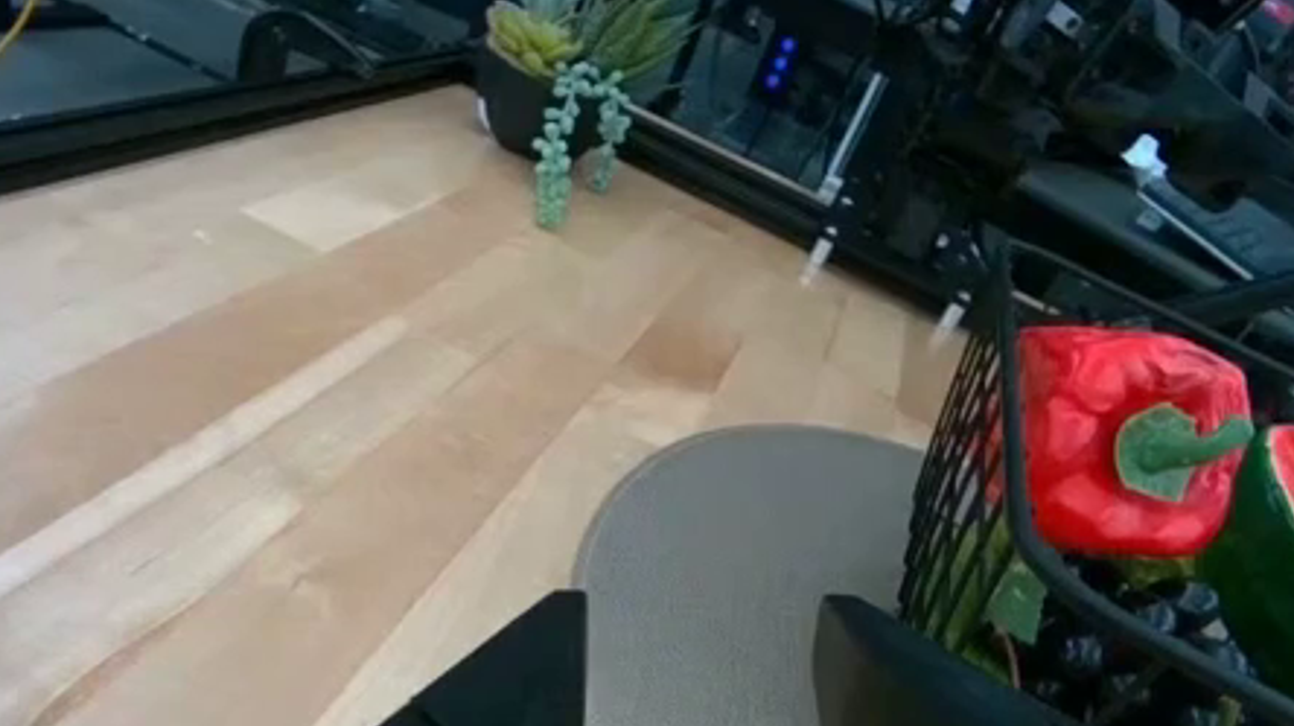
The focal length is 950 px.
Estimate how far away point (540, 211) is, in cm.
58.4
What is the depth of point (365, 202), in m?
0.513
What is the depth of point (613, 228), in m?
0.621
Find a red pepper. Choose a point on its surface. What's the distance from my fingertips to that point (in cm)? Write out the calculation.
Where the fingertips would meet: pixel (708, 642), depth ≈ 11.0 cm
Red pepper: pixel (1140, 427), depth ≈ 27.0 cm
Ahead = object depth − fingertip depth = 27.0 − 11.0 = 16.0 cm
Right of the fingertips ≈ 13.9 cm
Down from the fingertips ≈ -3.3 cm
Total distance = √(ahead² + right² + down²) = √(16.0² + 13.9² + (-3.3)²) = 21.4 cm
